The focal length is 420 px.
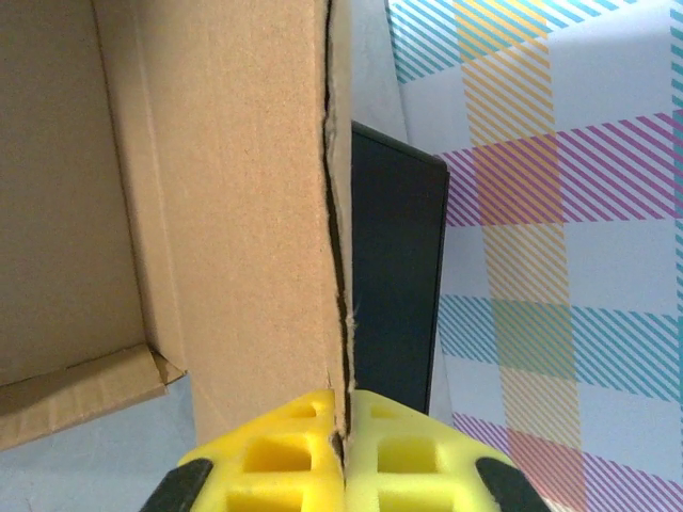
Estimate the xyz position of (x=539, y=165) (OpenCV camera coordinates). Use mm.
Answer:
(201, -91, 413)

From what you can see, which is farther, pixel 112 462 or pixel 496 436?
pixel 496 436

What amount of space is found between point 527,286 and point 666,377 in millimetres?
144

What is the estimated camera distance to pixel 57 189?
0.843 ft

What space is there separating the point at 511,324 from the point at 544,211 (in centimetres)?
13.9

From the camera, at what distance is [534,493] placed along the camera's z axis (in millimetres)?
57

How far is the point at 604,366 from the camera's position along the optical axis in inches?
16.63

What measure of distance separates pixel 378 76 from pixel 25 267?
382 millimetres

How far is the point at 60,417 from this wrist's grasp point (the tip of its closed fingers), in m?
0.220

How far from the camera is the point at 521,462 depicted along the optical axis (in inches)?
20.81

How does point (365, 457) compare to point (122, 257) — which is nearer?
point (365, 457)

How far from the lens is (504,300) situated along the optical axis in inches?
18.98

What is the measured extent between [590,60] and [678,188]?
13.0 centimetres

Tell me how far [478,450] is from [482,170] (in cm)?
43.2

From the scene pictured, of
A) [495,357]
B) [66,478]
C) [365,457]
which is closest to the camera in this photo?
[365,457]

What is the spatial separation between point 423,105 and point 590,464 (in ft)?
1.468

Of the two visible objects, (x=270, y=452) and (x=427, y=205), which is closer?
(x=270, y=452)

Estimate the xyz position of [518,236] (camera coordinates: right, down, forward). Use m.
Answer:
(0.195, -0.023, 0.449)

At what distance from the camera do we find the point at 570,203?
40.2cm

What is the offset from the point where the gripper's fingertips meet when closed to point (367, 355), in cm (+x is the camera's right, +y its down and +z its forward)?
(2.6, 5.1, 27.6)

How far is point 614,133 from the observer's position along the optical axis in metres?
0.361

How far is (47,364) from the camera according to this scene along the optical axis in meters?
0.263

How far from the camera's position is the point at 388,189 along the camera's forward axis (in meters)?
0.384

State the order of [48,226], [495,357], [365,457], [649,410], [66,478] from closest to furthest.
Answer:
[365,457] < [48,226] < [66,478] < [649,410] < [495,357]

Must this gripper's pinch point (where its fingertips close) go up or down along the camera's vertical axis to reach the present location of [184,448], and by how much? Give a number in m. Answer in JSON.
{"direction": "down", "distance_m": 0.117}

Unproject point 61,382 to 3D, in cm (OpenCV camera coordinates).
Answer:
(-17.1, 7.8, 25.8)

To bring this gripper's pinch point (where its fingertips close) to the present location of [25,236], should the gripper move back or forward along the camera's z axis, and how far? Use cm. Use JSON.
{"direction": "forward", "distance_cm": 15.7}
